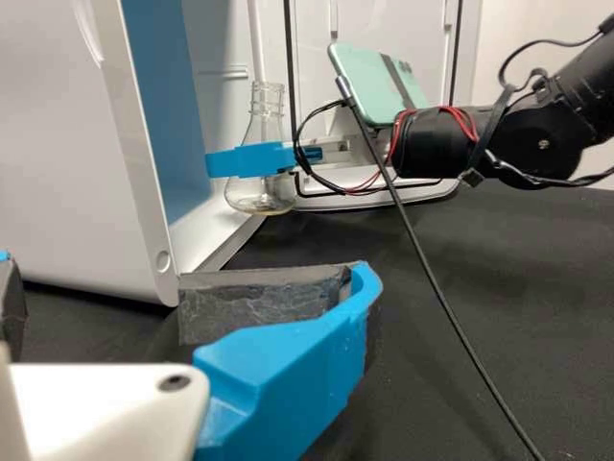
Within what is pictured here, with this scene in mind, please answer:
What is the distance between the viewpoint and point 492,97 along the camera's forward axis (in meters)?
0.64

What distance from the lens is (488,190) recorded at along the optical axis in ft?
2.09

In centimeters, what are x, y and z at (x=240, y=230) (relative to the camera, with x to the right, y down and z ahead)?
(-7.6, -0.1, 50.5)

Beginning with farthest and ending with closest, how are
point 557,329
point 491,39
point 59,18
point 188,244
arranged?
point 491,39, point 188,244, point 557,329, point 59,18

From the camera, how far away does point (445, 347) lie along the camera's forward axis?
34.4 cm

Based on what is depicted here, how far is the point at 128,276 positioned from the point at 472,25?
1.610 feet

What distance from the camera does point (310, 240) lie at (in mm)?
523

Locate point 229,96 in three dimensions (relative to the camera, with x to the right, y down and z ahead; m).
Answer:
(-0.093, -0.167, 0.532)

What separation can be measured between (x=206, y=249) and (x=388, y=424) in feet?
0.85

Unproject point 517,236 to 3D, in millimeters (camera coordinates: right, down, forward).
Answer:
(248, 5, 506)

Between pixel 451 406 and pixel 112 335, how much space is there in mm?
279

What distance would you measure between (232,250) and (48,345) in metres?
0.20

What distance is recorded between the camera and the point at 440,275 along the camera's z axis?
0.44 metres

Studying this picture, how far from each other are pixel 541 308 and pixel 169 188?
1.340 feet

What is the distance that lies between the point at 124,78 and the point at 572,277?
0.44m

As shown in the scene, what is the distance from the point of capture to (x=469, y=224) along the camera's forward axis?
543 millimetres

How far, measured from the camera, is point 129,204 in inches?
13.59

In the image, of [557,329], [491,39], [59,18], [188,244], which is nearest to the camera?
[59,18]

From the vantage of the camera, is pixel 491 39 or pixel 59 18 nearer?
pixel 59 18

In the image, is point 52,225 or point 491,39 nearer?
point 52,225

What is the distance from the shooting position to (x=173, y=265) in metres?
0.39

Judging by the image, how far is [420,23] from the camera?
52.5 cm

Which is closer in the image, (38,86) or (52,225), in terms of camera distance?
(38,86)
